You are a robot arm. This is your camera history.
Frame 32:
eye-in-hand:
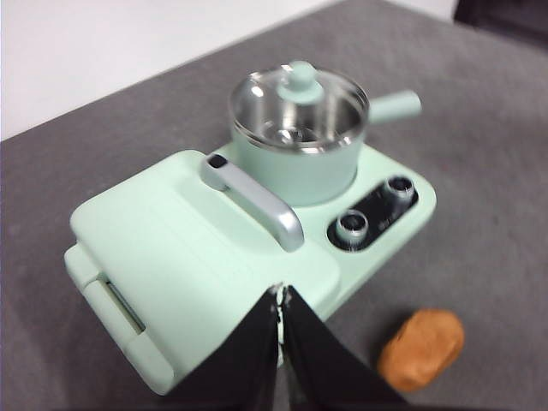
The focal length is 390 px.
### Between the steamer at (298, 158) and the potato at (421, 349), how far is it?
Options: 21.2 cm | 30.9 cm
21.2 cm

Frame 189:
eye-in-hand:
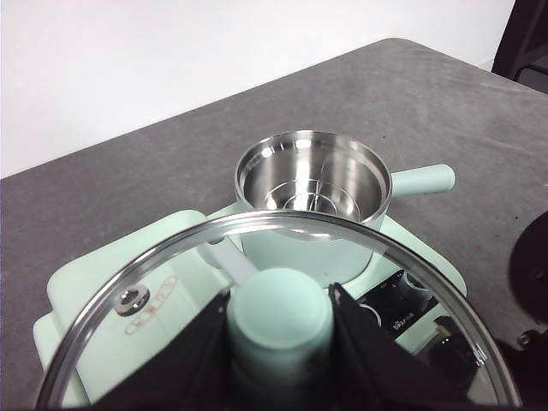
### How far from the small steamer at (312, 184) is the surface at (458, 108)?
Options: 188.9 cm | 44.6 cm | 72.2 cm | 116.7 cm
44.6 cm

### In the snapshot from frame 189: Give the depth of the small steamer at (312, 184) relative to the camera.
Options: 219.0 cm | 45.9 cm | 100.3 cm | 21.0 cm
45.9 cm

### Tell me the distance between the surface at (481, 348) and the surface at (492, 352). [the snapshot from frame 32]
1.0 cm

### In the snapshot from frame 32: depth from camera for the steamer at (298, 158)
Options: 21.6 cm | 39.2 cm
39.2 cm

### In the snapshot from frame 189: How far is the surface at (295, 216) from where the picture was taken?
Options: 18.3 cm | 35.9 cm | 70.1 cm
18.3 cm

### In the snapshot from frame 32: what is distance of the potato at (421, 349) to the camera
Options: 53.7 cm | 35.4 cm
35.4 cm

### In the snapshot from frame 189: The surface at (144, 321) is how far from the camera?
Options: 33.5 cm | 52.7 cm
33.5 cm

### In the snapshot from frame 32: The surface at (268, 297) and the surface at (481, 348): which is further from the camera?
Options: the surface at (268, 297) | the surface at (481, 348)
the surface at (481, 348)

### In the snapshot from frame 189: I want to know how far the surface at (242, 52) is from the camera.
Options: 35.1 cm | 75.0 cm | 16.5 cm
75.0 cm

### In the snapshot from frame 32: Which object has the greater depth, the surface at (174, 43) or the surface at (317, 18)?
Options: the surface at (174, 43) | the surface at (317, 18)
the surface at (317, 18)

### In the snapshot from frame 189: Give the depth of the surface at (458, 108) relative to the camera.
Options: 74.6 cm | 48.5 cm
74.6 cm

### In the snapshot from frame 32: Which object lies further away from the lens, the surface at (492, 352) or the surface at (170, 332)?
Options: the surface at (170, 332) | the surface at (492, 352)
the surface at (492, 352)

